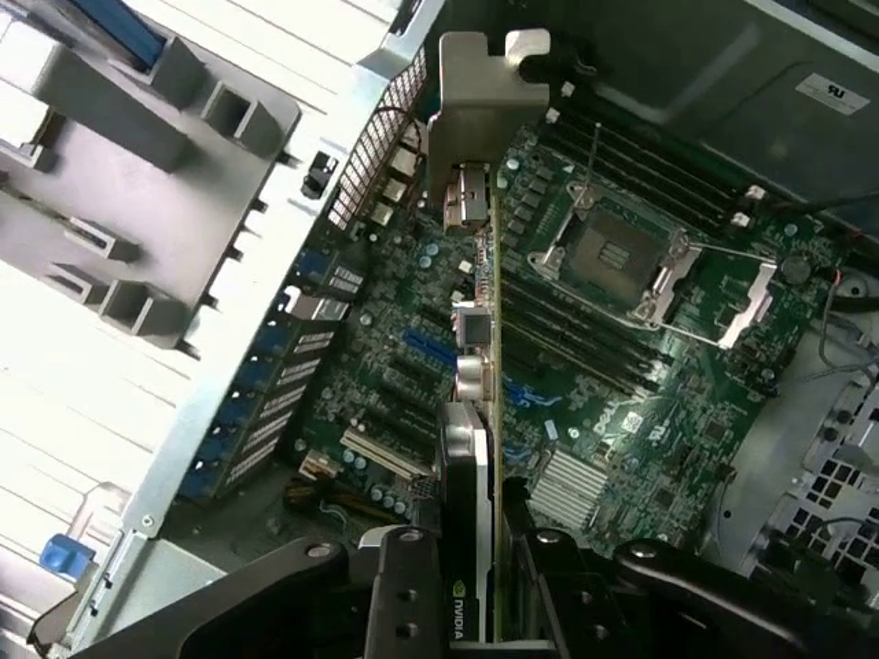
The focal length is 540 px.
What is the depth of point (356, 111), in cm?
22.7
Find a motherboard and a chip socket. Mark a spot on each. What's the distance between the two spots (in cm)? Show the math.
Motherboard: at (654, 323), depth ≈ 37.0 cm
Chip socket: at (614, 254), depth ≈ 37.2 cm
Difference across the image ≈ 5.5 cm
Depth difference = 37.2 - 37.0 = 0.2 cm
Straight-line distance = √(difference across the image² + depth difference²) = √(5.5² + 0.2²) = 5.5 cm
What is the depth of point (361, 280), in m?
0.37
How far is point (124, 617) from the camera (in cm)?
23.8
